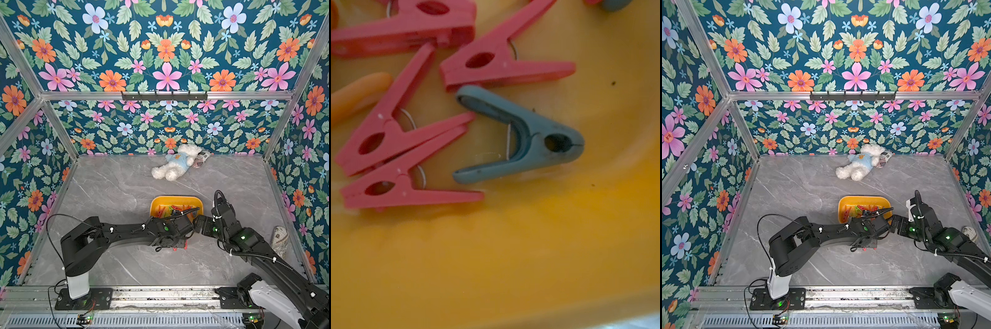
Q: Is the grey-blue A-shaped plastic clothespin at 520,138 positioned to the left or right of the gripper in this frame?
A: The grey-blue A-shaped plastic clothespin at 520,138 is positioned to the gripper's right.
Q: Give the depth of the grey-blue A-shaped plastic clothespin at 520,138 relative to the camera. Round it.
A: The camera is separated from the grey-blue A-shaped plastic clothespin at 520,138 by 9cm.
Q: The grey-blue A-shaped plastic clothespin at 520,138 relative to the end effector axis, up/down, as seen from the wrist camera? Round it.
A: On the wrist cam picture, the grey-blue A-shaped plastic clothespin at 520,138 is away from where the fingers aim, vertically, by 7cm up.
